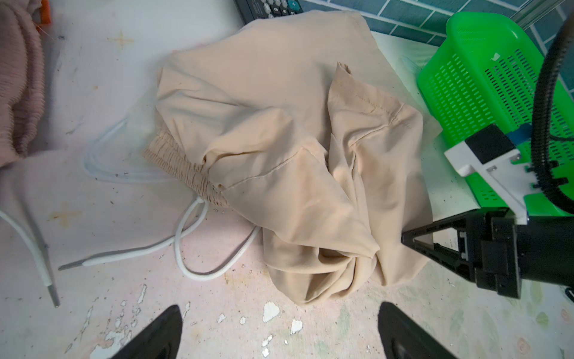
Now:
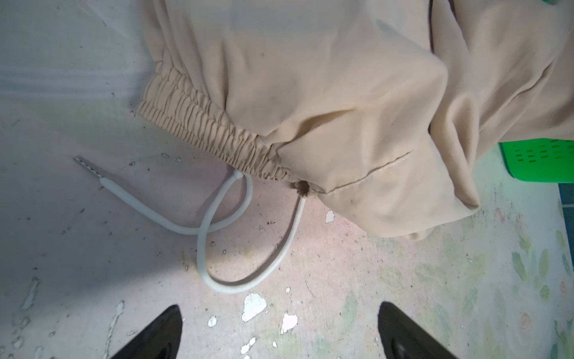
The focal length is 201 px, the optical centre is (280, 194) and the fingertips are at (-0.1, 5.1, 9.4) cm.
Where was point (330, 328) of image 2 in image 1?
[328, 334]
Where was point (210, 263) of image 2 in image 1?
[241, 279]
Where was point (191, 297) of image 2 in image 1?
[230, 301]
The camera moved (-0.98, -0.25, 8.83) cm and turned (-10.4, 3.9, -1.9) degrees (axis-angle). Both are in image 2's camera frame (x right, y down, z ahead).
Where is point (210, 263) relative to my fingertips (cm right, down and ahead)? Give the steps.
In image 1: (241, 279)
Lens distortion: small, but non-square pixels can throw off triangulation
Estimated depth ≈ 15.3 cm
Right of the camera ≈ -5.2 cm
Down from the camera ≈ 4.9 cm
From the fingertips = (right, down, depth) - fingertips = (-5.2, 4.9, 15.3) - (-0.1, 5.1, 9.4) = (-5.1, -0.2, 5.9) cm
Between the fingers? no
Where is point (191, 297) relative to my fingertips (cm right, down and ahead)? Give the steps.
In image 1: (230, 301)
Lens distortion: small, but non-square pixels can throw off triangulation
Estimated depth ≈ 14.6 cm
Right of the camera ≈ -6.4 cm
Down from the camera ≈ 6.9 cm
From the fingertips = (right, down, depth) - fingertips = (-6.4, 6.9, 14.6) - (-0.1, 5.1, 9.4) = (-6.3, 1.8, 5.2) cm
Between the fingers? no
